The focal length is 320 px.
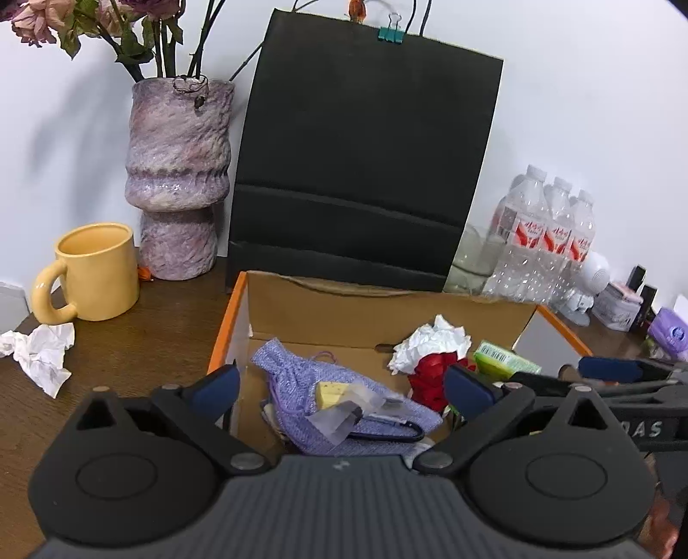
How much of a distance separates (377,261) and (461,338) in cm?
12.6

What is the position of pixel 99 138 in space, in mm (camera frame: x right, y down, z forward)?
(-379, -235, 355)

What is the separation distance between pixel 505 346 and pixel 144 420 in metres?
0.375

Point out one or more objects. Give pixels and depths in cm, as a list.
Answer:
- black bag [366, 163]: 30.9 cm
- lilac knitted pouch [300, 379]: 21.0 cm
- cardboard box [387, 301]: 29.4 cm
- yellow mug [99, 270]: 24.3 cm

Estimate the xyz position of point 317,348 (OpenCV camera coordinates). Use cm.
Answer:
(-2.3, 5.8, 30.4)

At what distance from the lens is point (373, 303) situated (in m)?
0.293

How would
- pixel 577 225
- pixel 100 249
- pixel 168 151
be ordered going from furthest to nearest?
pixel 577 225, pixel 100 249, pixel 168 151

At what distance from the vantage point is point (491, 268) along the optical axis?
0.437 meters

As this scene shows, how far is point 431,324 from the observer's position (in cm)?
31.2

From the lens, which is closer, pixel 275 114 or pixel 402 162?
pixel 275 114

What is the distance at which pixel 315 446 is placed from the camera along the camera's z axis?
16.3cm

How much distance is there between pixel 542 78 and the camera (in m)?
0.344

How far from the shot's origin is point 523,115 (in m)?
0.378

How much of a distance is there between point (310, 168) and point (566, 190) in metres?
0.398

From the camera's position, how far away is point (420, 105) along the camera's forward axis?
0.922 ft

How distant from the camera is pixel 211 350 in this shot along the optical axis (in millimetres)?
274

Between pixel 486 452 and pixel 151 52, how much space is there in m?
0.399

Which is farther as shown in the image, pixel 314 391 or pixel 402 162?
pixel 402 162
